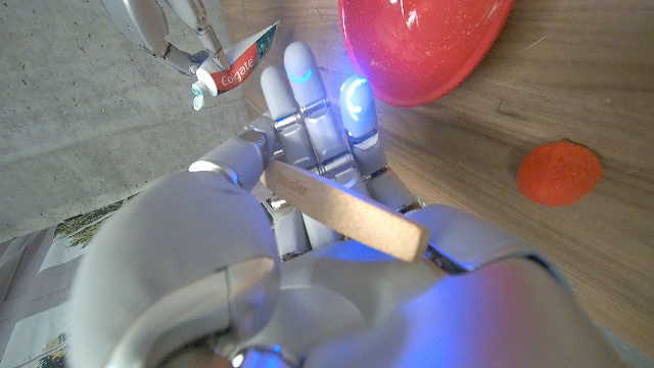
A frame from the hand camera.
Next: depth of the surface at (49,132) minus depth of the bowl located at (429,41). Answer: 0.461 metres.
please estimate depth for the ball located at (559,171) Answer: 0.151 metres.
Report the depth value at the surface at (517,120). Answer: 0.189 metres.
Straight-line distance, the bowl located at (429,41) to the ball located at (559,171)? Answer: 0.151 metres.
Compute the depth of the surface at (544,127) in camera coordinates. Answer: 0.176 metres.
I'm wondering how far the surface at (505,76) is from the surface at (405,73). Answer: 0.082 metres.
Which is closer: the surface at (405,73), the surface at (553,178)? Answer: The surface at (553,178).
